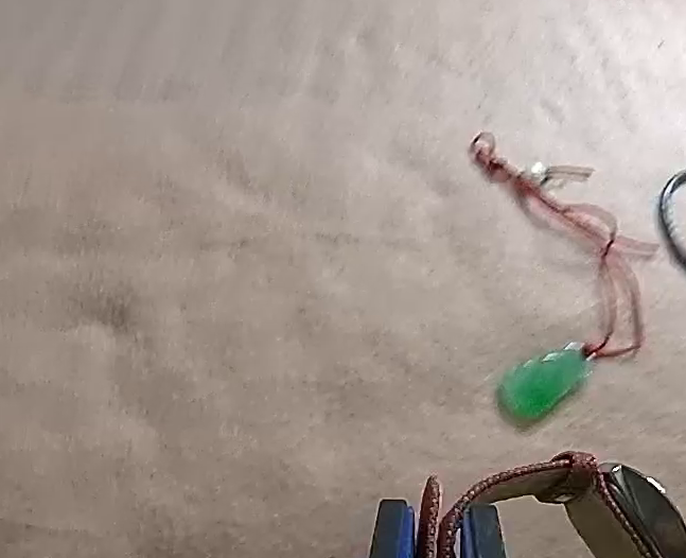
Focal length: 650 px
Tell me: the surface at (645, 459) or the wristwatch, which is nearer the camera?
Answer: The wristwatch
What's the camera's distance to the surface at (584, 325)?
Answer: Approximately 202 millimetres
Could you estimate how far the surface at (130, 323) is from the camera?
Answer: Approximately 197 millimetres
